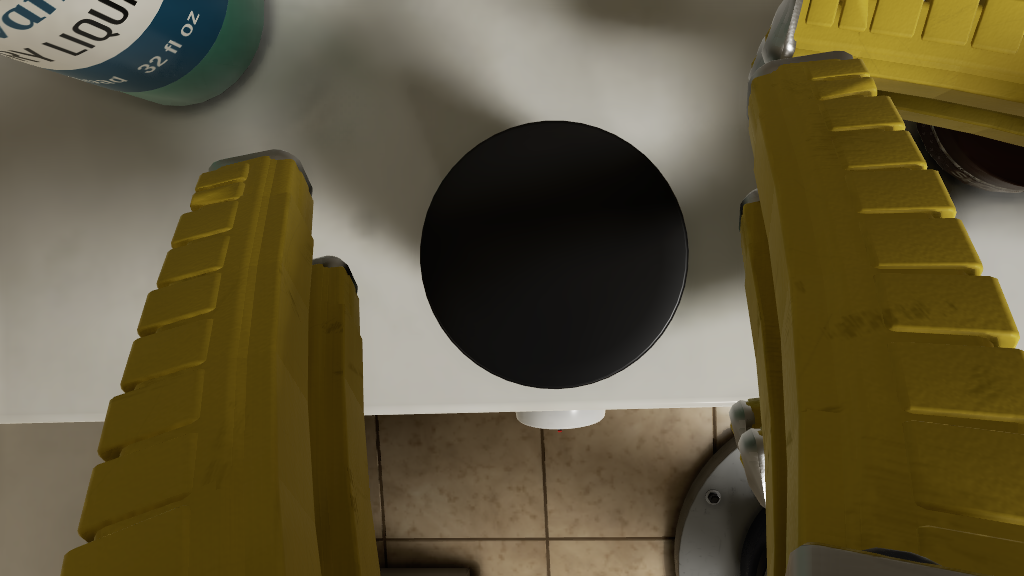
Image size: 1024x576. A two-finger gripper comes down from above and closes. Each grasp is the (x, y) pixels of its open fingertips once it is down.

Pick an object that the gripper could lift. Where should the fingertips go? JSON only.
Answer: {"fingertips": [[454, 155], [655, 352]]}

